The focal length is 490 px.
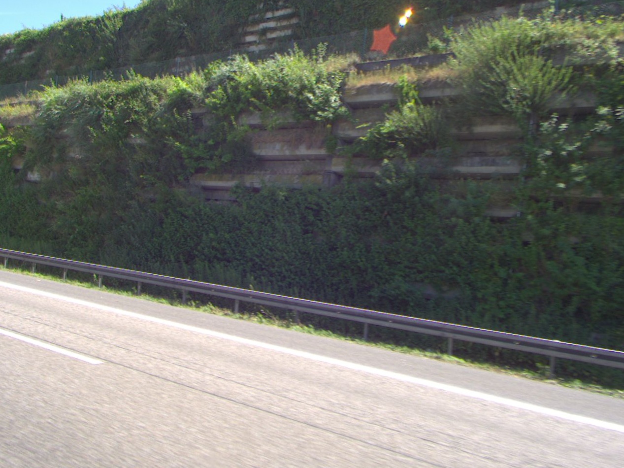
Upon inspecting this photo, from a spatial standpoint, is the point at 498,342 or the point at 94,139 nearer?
the point at 498,342

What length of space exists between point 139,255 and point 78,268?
261 cm

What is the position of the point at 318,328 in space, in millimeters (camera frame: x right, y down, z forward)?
(177, 2684, 14237)

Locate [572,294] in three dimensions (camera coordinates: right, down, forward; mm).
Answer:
(6641, 1517, 13346)

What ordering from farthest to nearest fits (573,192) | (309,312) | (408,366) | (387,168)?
(387,168) → (573,192) → (309,312) → (408,366)

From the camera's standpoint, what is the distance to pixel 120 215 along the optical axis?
20.1 m

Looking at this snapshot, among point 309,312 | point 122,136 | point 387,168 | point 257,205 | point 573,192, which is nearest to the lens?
point 309,312

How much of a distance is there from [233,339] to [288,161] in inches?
405

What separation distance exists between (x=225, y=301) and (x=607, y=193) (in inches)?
439

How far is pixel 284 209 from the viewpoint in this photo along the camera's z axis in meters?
16.8

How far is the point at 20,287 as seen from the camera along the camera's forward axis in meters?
13.1

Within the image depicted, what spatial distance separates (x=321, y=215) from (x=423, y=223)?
131 inches

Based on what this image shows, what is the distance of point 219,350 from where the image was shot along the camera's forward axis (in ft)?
26.3

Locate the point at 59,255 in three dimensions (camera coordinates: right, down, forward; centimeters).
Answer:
(-1134, 89, 2067)

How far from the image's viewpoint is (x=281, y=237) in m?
16.4

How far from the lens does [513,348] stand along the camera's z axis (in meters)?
10.6

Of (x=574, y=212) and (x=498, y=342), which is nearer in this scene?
(x=498, y=342)

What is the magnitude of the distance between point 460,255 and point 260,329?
6.01m

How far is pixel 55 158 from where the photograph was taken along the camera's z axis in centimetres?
2344

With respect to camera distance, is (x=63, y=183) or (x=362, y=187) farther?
(x=63, y=183)

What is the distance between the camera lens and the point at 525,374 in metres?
10.6

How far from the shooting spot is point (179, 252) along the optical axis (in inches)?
712

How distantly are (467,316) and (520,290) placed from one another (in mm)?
1558
